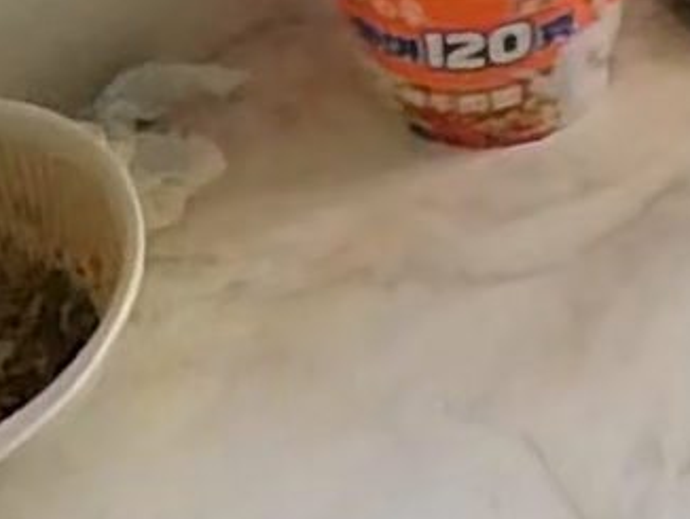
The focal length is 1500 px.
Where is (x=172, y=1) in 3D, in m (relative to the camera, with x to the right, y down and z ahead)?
(-0.080, -0.121, 0.714)

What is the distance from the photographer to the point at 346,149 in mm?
698

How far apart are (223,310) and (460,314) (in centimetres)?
9.7

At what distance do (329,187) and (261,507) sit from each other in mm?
176

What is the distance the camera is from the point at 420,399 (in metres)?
0.575

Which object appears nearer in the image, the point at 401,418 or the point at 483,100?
the point at 401,418

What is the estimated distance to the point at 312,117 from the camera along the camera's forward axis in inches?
27.75

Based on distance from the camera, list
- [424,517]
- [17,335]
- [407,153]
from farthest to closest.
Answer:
[407,153] > [17,335] > [424,517]

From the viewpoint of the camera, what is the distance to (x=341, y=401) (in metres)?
0.579

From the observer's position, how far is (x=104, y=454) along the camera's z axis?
57.9cm

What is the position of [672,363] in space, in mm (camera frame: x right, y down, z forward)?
(126, 40, 571)

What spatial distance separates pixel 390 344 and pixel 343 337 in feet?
0.064

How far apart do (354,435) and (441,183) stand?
135 mm

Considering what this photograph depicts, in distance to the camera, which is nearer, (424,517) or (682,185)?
(424,517)

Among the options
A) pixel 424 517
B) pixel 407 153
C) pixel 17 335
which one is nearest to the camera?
pixel 424 517

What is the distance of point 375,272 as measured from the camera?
2.043 feet

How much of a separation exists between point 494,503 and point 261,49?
0.269 meters

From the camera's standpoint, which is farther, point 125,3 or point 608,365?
point 125,3

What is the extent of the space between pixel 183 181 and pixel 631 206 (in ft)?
0.610

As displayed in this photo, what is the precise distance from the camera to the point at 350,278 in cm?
62.2

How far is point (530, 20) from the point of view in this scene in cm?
59.2

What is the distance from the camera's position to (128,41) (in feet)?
2.338

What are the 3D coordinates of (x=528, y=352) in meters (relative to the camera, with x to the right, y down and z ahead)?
(0.072, 0.037, 0.583)
